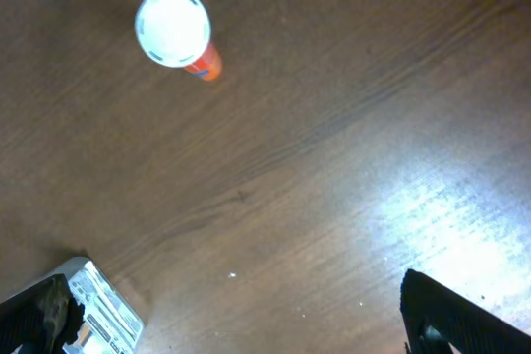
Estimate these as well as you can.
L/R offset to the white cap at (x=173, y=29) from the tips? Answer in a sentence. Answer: Centering the tool tip on the white cap at (x=173, y=29) calls for a sideways translation of 2.4 centimeters to the left.
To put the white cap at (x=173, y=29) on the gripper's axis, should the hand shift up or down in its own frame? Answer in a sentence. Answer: In the gripper frame, the vertical direction toward the white cap at (x=173, y=29) is up.
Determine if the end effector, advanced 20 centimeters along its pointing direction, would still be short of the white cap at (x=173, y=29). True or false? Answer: False.
